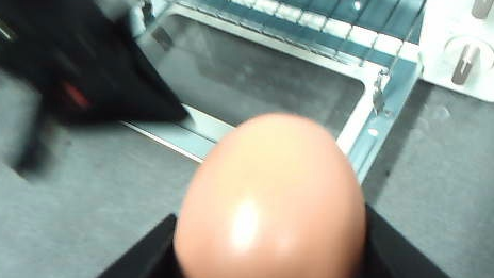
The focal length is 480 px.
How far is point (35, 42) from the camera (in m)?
0.239
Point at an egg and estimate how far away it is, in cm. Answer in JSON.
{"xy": [270, 233], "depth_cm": 8.8}
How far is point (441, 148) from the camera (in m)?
0.406
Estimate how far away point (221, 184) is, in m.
0.096
